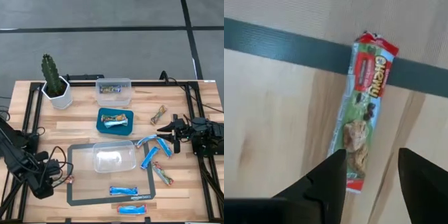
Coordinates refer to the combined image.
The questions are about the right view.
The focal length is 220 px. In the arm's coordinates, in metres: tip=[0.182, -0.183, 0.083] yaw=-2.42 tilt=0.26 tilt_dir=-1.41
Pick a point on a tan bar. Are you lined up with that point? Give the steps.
Tan bar: at (364, 110)
Going straight down, the gripper lands at: (353, 131)
Gap right in the image ≈ 0.010 m
Gap up in the image ≈ 0.019 m
Image right, in the arm's axes = (cos(yaw), sin(yaw)) = (cos(-2.42), sin(-2.42)) = (-0.751, -0.661)
Image up, in the arm's axes = (-sin(yaw), cos(yaw)) = (0.661, -0.751)
Move = gap right × image right + gap up × image up = 0.010 × (-0.751, -0.661) + 0.019 × (0.661, -0.751) = (0.005, -0.021) m
New position = tip + move = (0.182, -0.183) + (0.005, -0.021) = (0.187, -0.204) m
Distance to move = √(0.005² + (-0.021)²) = 0.022 m
Lined up (within 0.02 m)? 0.022 ≥ 0.02, so no
